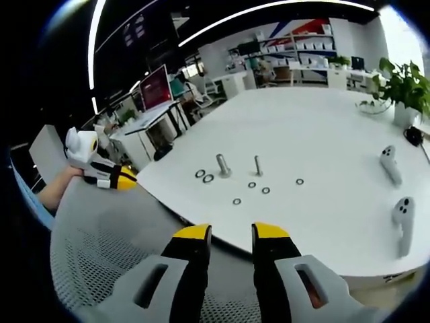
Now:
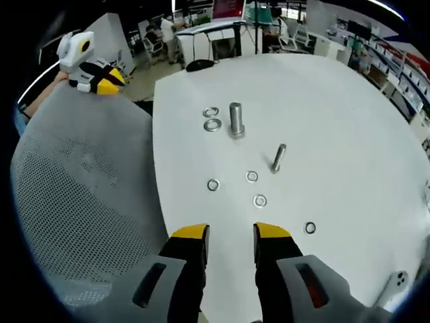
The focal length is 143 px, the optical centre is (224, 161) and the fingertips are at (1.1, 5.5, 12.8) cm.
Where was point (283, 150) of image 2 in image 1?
[257, 159]
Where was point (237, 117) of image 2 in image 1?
[223, 162]
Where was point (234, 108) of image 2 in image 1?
[219, 157]
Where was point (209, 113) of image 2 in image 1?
[199, 174]
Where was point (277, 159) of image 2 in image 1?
[258, 168]
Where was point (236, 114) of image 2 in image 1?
[221, 161]
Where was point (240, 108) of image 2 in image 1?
[222, 156]
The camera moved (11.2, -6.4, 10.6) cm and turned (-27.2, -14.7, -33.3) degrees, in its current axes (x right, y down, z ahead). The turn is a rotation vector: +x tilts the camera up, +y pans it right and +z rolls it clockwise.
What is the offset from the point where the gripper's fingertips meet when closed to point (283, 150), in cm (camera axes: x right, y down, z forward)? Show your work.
In image 1: (257, 159)
Lens distortion: small
With the camera's turn undone = (257, 159) rotated by (27.2, 14.7, 33.3) degrees = (319, 121)
Disparity in x = 319 - 283 = 36 px
Pixels from centre = 319 - 224 = 95 px
Depth = (focal length * move right - pixels from centre * move ahead) / disparity = (143 * 11.2 - 95 * 10.6) / 36 = (1601.6 - 1007) / 36 = 594.6 / 36 = 16.5 cm
Right of the camera ≈ 7.2 cm
Down from the camera ≈ -1.4 cm
From the fingertips = (right, down, depth) - fingertips = (7.2, -1.4, 16.5) - (1.1, 5.5, 12.8) = (6.1, -6.9, 3.7) cm
Between the fingers? no
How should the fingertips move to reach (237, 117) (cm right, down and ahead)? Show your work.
In image 1: (223, 162)
Lens distortion: small
With the camera's turn undone = (223, 162) rotated by (27.2, 14.7, 33.3) degrees = (282, 102)
Disparity in x = 282 - 237 = 45 px
Pixels from centre = 282 - 224 = 58 px
Depth = (focal length * move right - pixels from centre * move ahead) / disparity = (143 * 11.2 - 58 * 10.6) / 45 = (1601.6 - 614.8) / 45 = 986.8 / 45 = 21.9 cm
Right of the camera ≈ 2.1 cm
Down from the camera ≈ -7.0 cm
From the fingertips = (right, down, depth) - fingertips = (2.1, -7.0, 21.9) - (1.1, 5.5, 12.8) = (1.0, -12.5, 9.1) cm
Between the fingers? no
